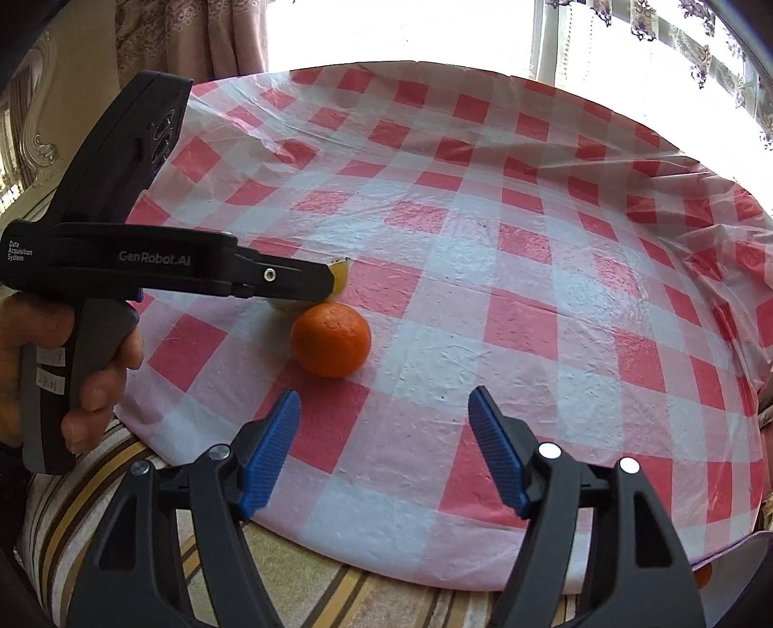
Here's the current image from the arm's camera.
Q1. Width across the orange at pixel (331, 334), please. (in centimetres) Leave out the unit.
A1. 4.4

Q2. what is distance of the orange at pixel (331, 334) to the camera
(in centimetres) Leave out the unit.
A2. 15.2

